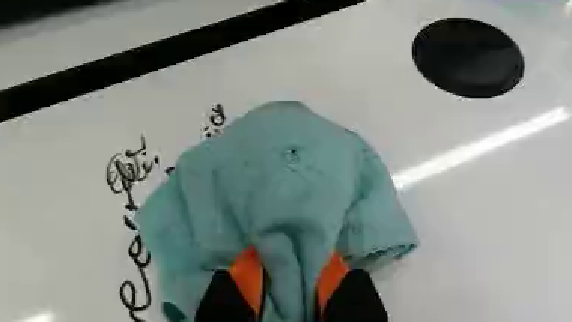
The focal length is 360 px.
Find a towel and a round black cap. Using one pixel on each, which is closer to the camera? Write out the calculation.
Towel: pixel (214, 208), depth ≈ 16.1 cm
Round black cap: pixel (468, 57), depth ≈ 29.6 cm
Compare the depths: 16.1 < 29.6
Answer: towel
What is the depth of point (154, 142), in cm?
26.5
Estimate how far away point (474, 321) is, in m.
0.210
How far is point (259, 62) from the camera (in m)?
0.298
